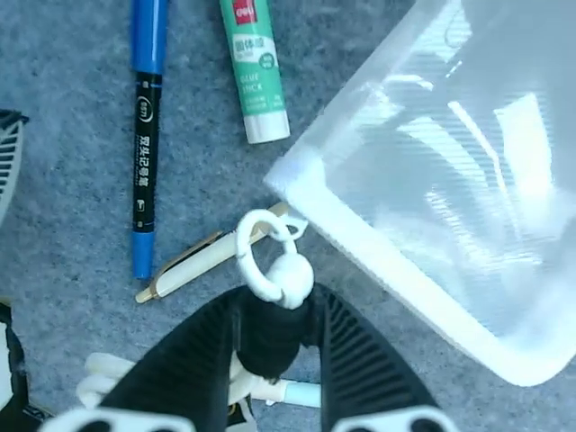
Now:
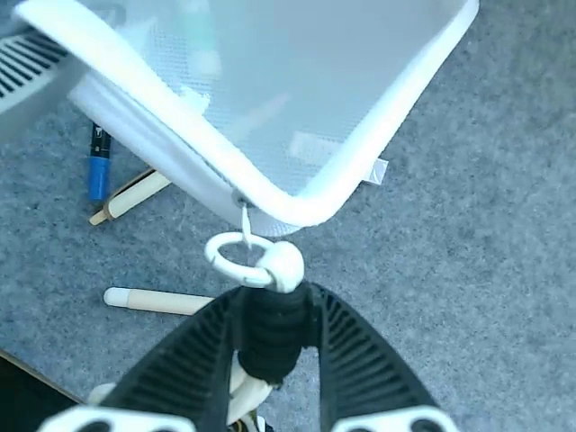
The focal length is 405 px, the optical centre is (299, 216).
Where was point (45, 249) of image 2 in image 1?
[90, 322]
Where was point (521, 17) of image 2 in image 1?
out of view
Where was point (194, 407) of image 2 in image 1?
on the gripper
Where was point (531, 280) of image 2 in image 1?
out of view
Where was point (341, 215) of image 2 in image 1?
hidden
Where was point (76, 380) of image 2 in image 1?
out of view
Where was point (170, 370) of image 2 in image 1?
on the gripper
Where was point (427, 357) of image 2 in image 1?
out of view
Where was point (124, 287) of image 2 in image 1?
hidden
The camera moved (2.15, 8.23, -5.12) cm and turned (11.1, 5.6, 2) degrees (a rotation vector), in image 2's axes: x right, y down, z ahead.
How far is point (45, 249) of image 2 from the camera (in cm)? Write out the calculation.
Same point in image 1: (90, 322)
Lens distortion: small
Without the rotation = (90, 322) rotated by (-11.1, -5.6, -2) degrees = (23, 431)
Shift in y = 431 - 249 = 182 px
Pixels from centre = 431 - 216 = 215 px
Depth = (focal length · move down - pixels from centre · move ahead) / shift = (405 · 8.23 - 215 · (-5.12)) / 182 = (3333.15 - (-1100.8)) / 182 = 4433.95 / 182 = 24.4 cm
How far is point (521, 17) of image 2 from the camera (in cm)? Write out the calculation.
Same point in image 1: out of view, so can't triangulate
Depth by eye ≈ 26.1 cm
